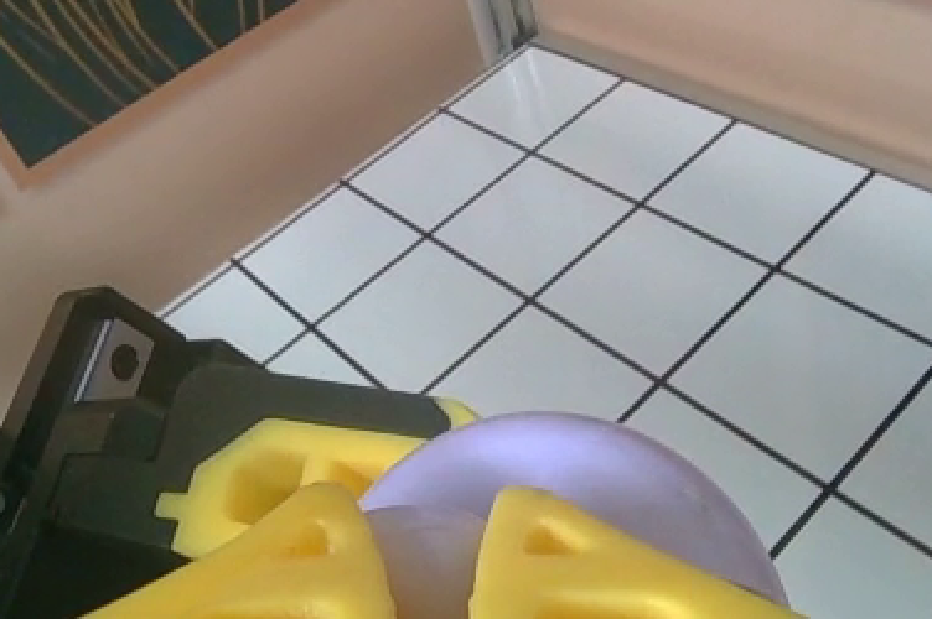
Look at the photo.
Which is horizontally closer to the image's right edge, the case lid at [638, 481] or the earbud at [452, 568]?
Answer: The case lid
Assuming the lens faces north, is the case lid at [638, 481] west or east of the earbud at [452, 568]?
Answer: East
